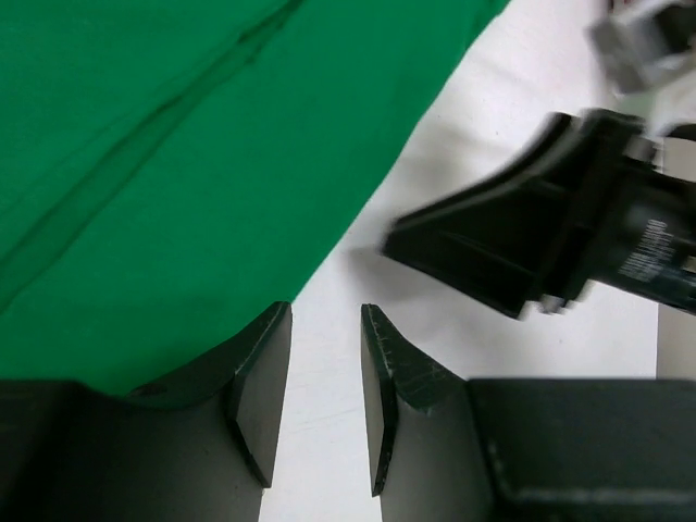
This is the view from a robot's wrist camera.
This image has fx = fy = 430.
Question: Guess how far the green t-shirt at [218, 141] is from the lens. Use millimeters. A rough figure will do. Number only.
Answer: 204

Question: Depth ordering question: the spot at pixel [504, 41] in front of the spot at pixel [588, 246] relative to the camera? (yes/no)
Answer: No.

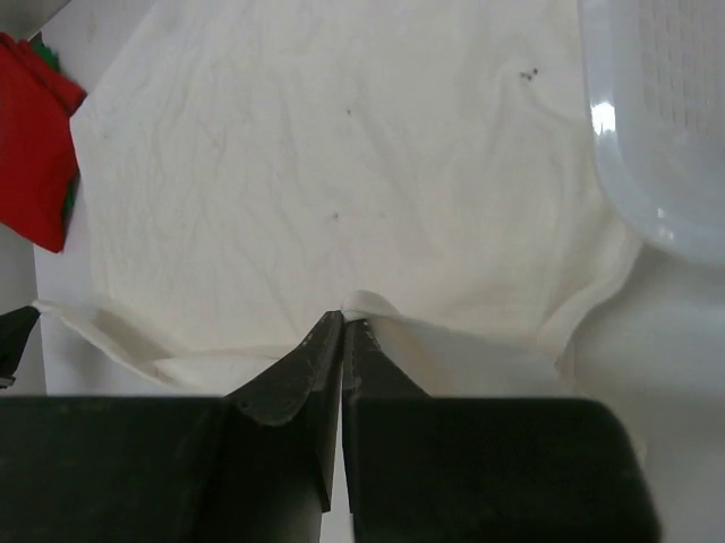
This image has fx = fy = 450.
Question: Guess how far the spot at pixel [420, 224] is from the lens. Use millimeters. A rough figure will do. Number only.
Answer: 290

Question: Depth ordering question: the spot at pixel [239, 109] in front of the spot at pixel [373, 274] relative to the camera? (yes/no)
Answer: No.

